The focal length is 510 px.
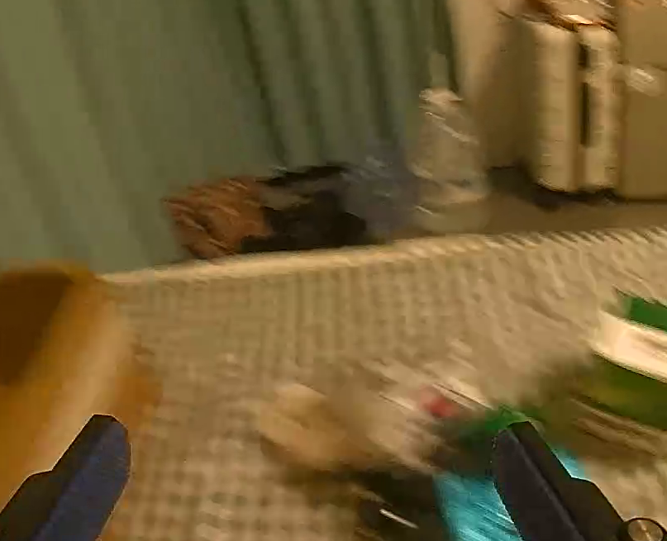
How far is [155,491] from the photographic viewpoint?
348 millimetres

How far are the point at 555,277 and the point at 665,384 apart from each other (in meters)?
0.193

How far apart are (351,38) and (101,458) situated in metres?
1.978

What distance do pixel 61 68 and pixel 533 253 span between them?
3.330 feet

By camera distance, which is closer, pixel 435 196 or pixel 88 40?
pixel 88 40

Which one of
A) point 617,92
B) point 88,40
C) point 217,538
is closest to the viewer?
point 217,538

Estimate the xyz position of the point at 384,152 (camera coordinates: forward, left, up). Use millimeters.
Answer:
(1728, -178, 408)

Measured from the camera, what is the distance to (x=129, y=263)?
1.187 m

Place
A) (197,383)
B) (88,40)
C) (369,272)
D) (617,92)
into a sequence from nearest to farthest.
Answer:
(197,383)
(369,272)
(88,40)
(617,92)

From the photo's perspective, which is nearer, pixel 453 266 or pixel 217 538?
pixel 217 538

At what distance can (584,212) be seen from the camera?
62.44 inches

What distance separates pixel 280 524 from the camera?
315mm

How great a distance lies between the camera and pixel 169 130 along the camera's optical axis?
1466 millimetres

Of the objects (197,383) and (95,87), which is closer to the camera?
(197,383)

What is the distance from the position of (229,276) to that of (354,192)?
3.742ft

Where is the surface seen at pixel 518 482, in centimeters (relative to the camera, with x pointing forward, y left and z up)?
(9.4, -3.9, -4.3)

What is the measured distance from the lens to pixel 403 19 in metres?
1.765

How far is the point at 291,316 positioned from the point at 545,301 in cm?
23.4

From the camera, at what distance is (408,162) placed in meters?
1.583

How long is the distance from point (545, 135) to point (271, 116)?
108.7 centimetres

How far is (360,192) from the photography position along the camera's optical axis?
5.317ft

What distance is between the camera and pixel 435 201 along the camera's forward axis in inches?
60.88

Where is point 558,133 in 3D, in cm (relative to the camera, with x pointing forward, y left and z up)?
(149.6, -72.8, 44.5)
